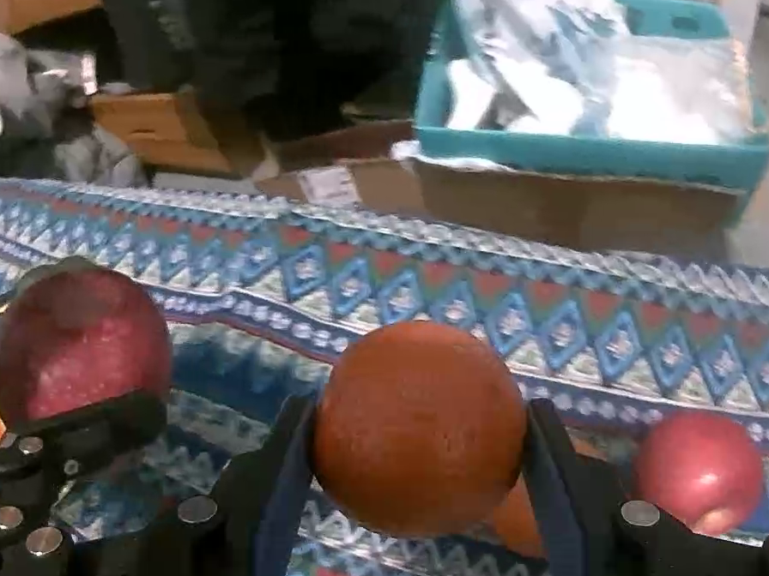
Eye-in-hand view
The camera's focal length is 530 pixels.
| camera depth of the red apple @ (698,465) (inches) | 8.6 |
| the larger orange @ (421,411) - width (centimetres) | 4.0 |
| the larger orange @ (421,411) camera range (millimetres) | 91 |
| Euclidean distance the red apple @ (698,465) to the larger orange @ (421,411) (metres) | 0.198 |
